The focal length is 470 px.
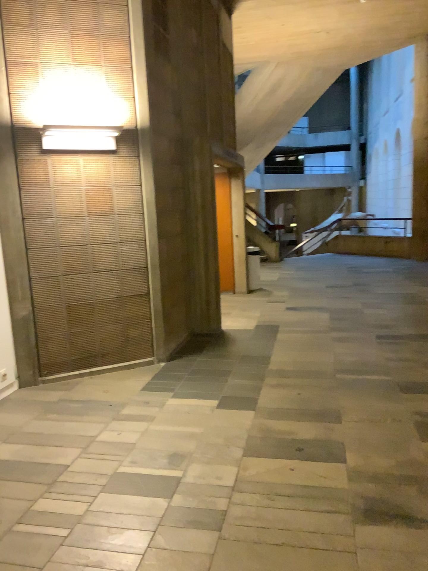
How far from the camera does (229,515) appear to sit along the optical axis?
2311 millimetres

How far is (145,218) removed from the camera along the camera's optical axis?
14.4ft

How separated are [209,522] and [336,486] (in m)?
0.71

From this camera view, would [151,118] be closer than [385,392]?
No

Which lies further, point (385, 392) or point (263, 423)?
point (385, 392)

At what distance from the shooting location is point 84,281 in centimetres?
426

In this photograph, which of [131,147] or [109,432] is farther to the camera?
[131,147]

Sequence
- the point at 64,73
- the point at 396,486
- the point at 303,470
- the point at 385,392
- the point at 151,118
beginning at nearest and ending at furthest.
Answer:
1. the point at 396,486
2. the point at 303,470
3. the point at 385,392
4. the point at 64,73
5. the point at 151,118

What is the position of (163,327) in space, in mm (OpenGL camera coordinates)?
(-503, -486, -4750)

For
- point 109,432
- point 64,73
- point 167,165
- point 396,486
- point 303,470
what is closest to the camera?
point 396,486

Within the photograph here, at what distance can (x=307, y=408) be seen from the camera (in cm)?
344

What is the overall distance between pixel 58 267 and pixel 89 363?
0.93 meters

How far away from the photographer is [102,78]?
4086 millimetres

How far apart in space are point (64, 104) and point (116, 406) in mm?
2515

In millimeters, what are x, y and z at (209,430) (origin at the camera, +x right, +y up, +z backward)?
(-23, -1011, -3176)

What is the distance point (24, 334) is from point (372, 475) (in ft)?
9.74

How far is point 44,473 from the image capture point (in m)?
2.75

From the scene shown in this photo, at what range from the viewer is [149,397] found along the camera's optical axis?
3771 mm

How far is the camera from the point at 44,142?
12.6 feet

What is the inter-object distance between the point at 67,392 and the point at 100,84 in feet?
8.62

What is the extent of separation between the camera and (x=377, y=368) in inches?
165

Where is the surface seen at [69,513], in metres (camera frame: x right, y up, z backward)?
(-0.72, -1.17, -2.37)

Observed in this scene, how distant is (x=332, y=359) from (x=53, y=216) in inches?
111
